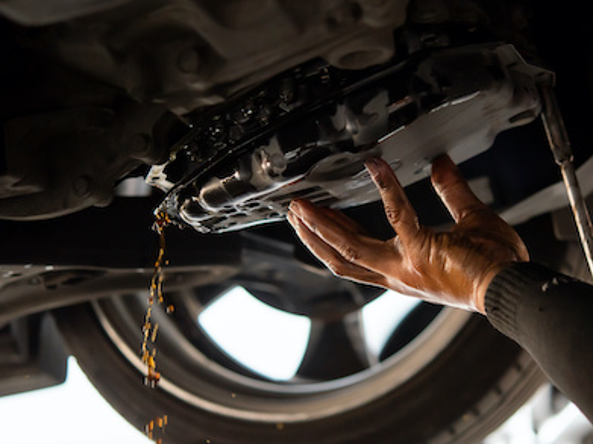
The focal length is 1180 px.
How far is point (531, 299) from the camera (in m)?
0.920
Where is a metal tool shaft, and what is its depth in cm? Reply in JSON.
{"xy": [572, 185], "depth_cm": 108.3}
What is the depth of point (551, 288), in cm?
91.2
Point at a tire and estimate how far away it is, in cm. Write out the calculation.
Pixel: (298, 414)
Edge pixels: (93, 382), (520, 405)
Span in pixels = sqrt((520 - 93)**2 + (405 - 382)**2) = 428 px
Physical span ~ 53.9 cm
Distance from the camera = focal length * physical span / span in pixels = 1180 * 53.9 / 428 = 148.6 cm
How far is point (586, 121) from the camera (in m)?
1.200
